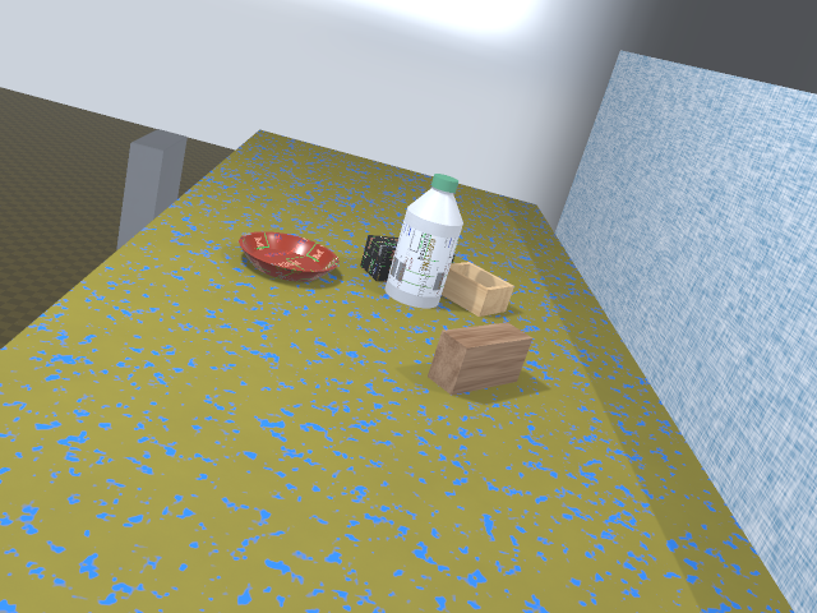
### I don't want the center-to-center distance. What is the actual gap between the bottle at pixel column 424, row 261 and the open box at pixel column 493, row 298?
14mm

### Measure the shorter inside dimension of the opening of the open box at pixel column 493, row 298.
46mm

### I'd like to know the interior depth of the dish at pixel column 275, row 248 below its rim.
16mm

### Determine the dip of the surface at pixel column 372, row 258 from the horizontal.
90 deg

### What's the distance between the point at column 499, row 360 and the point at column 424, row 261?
186mm

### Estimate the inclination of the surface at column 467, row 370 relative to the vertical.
0 deg

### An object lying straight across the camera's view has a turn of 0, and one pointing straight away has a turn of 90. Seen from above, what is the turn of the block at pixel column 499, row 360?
41 deg

